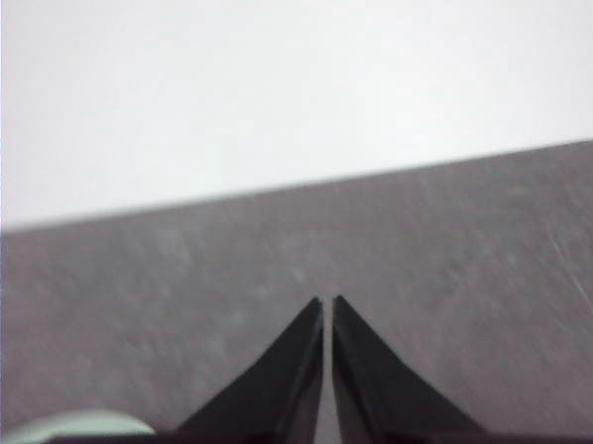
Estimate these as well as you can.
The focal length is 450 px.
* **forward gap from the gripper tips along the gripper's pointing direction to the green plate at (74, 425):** 5.6 inches.
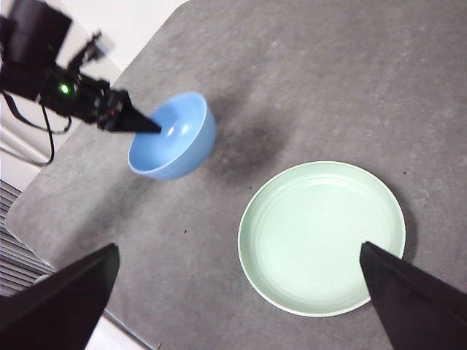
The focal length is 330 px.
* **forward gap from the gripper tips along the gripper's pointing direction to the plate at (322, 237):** 9.6 inches.
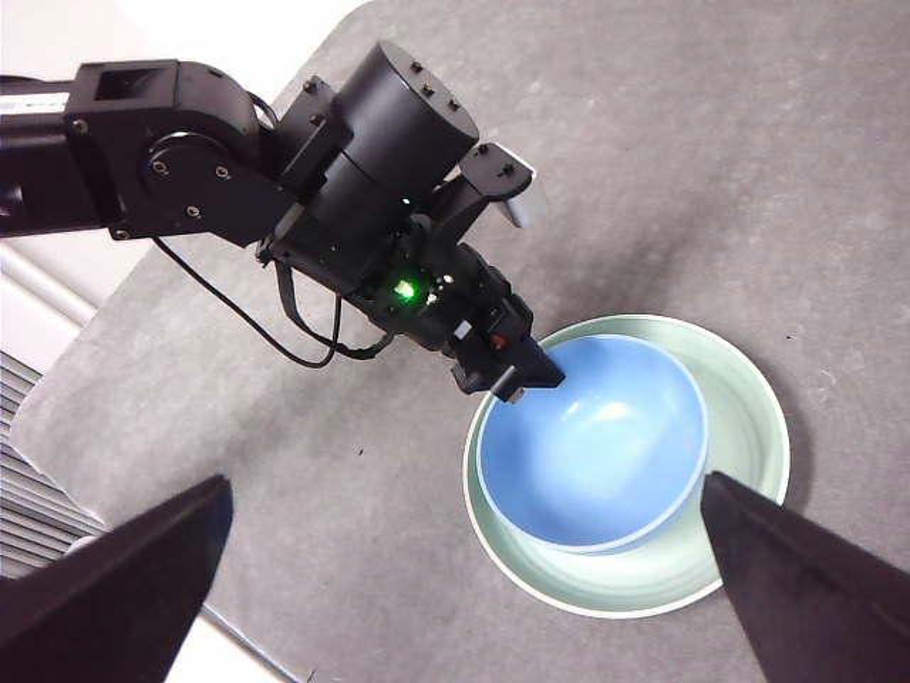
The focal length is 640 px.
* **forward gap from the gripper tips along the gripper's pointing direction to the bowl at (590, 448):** 10.0 inches.
